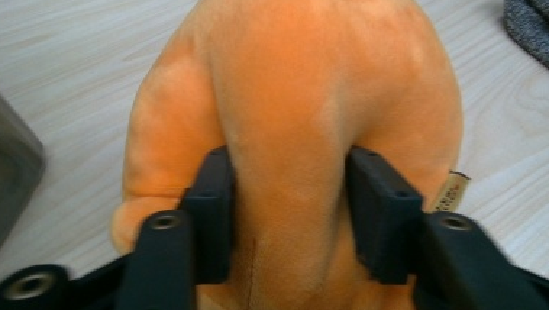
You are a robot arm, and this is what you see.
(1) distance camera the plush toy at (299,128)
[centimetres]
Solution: Approximately 8.7 centimetres.
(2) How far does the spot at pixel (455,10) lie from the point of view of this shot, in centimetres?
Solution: I'd estimate 24.1 centimetres.
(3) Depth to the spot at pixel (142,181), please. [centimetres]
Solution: 10.0 centimetres or so.
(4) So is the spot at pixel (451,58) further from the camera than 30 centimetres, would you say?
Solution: no
